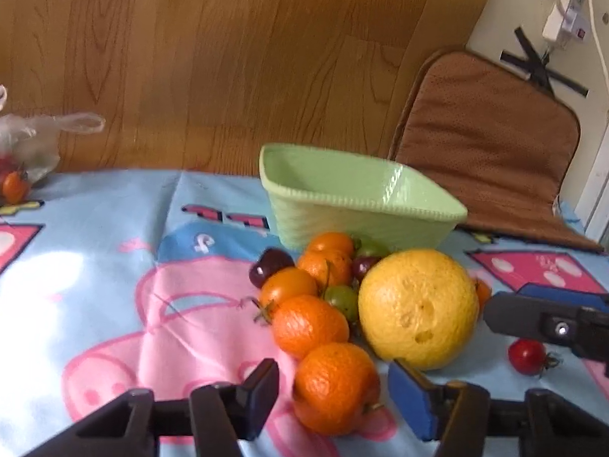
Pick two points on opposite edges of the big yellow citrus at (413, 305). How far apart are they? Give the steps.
True span ~ 6.5 cm
Endpoints: (359, 289), (476, 325)
Span in the image = sqrt((476 - 359)**2 + (325 - 289)**2) = 122 px
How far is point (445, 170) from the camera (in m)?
0.531
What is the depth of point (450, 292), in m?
0.183
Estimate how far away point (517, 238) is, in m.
0.439
